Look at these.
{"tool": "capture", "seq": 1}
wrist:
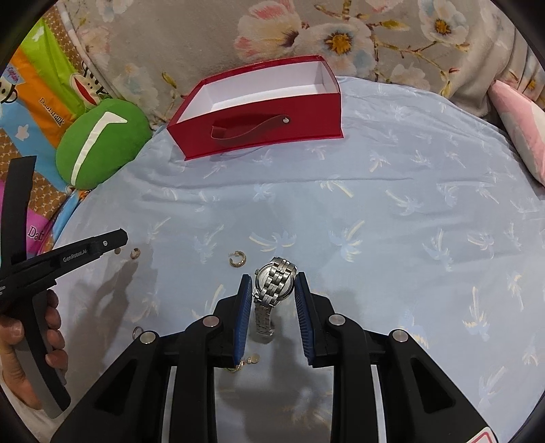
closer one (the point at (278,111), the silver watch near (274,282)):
The silver watch near (274,282).
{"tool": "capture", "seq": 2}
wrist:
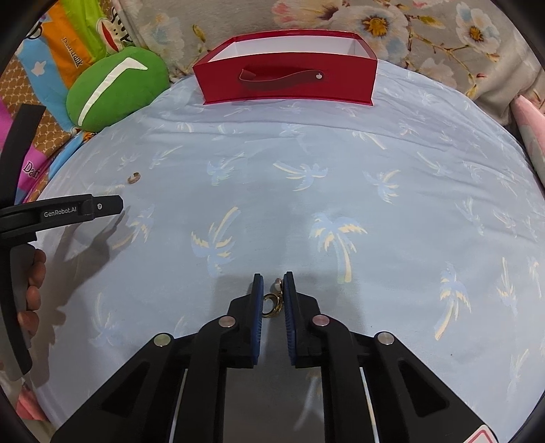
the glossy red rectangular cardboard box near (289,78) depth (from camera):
0.274 meters.
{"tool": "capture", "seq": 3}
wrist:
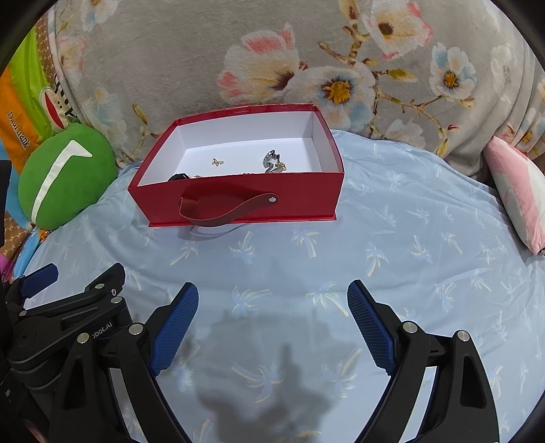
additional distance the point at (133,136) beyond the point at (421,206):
0.107 meters.
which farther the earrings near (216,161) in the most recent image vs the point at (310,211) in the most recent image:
The earrings near (216,161) in the most recent image.
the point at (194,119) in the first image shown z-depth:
0.321 meters.
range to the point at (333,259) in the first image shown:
0.198 meters.
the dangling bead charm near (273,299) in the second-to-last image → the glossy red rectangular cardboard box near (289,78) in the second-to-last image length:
0.321 meters.
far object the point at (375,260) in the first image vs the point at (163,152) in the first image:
The point at (163,152) in the first image.
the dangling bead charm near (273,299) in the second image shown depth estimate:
0.121 meters.
